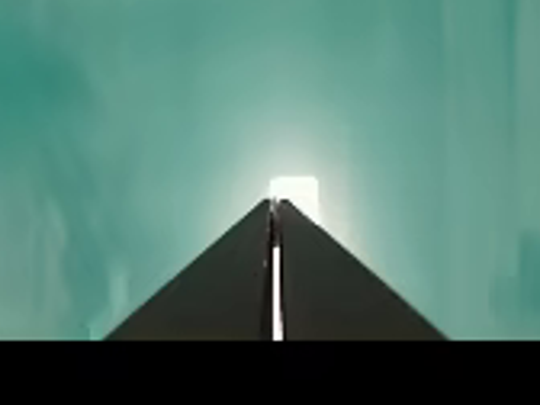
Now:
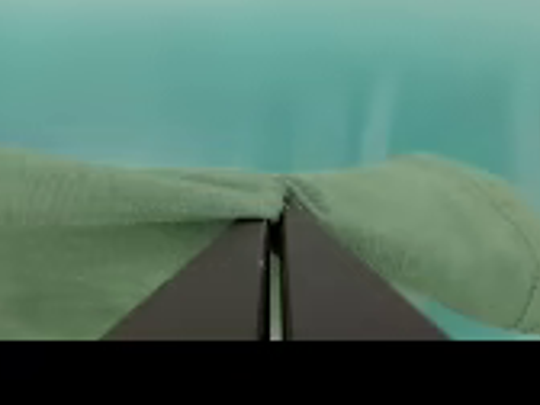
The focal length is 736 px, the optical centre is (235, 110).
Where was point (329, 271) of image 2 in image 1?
on the gripper
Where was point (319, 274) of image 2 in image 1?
on the gripper
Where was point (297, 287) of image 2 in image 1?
on the gripper
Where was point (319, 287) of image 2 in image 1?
on the gripper
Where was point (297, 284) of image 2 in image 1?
on the gripper
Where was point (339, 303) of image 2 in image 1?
on the gripper
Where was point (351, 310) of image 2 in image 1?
on the gripper
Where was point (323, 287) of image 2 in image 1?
on the gripper
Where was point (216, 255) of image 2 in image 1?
on the gripper
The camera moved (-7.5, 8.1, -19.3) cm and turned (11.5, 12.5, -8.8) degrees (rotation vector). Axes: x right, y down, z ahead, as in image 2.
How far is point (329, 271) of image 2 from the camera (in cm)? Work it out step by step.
Same point in image 1: it moves with the camera, so can't triangulate
Depth ≈ 12.8 cm
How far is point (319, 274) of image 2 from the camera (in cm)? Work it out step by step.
Same point in image 1: it moves with the camera, so can't triangulate
Depth ≈ 12.8 cm
